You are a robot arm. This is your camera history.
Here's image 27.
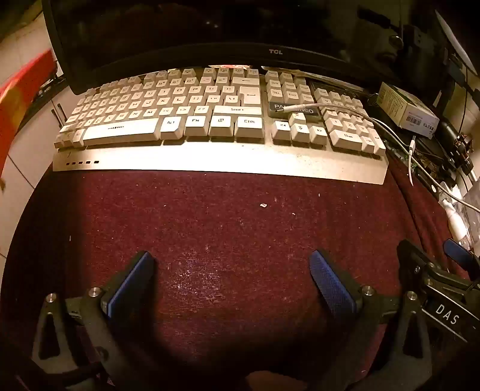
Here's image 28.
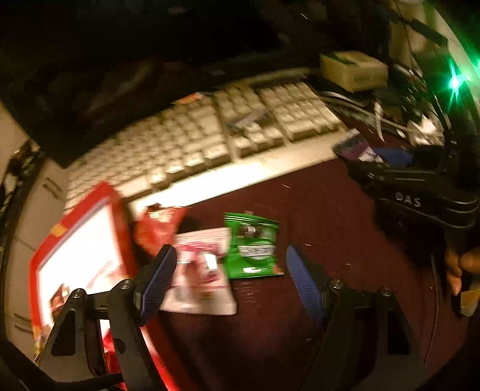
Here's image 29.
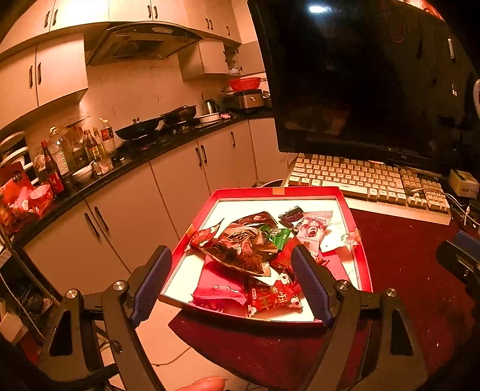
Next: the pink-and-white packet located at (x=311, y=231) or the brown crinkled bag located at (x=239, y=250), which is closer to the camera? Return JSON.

{"result": "brown crinkled bag"}

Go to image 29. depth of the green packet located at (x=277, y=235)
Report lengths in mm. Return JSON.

{"result_mm": 255}

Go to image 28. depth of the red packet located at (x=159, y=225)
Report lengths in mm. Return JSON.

{"result_mm": 173}

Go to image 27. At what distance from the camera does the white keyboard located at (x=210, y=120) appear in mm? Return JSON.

{"result_mm": 164}

